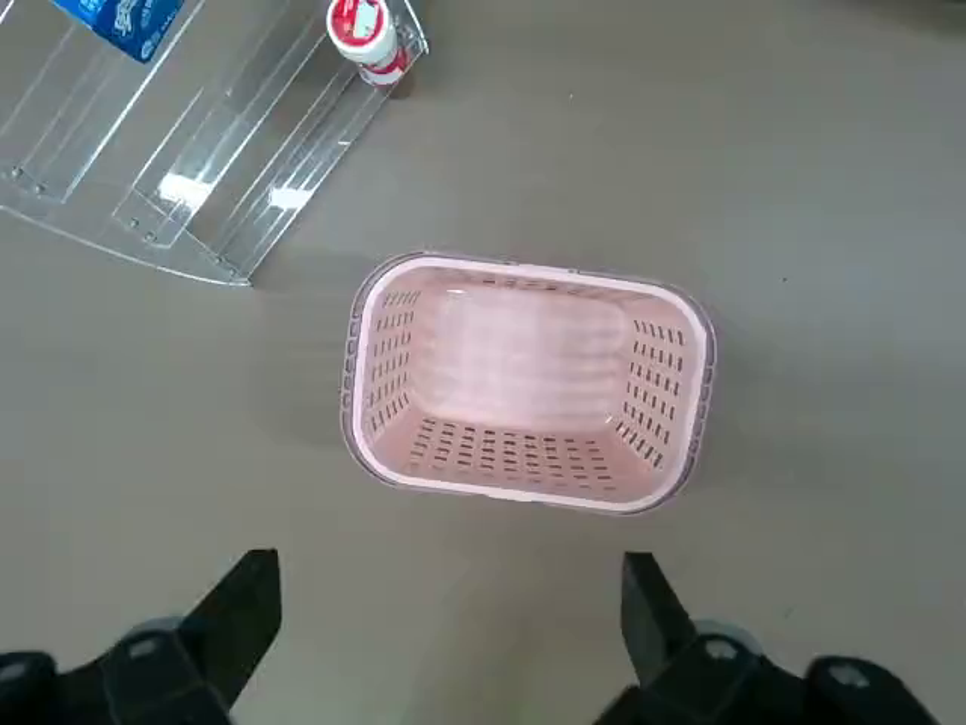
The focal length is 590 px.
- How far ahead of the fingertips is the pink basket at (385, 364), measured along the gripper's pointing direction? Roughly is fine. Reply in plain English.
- About 39 cm, forward only.
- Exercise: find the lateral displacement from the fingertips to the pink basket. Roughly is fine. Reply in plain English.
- Probably 9 cm to the left.
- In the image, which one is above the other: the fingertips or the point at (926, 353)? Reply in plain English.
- The point at (926, 353) appears above the fingertips in the image.
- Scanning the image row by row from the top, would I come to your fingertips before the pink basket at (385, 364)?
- No.
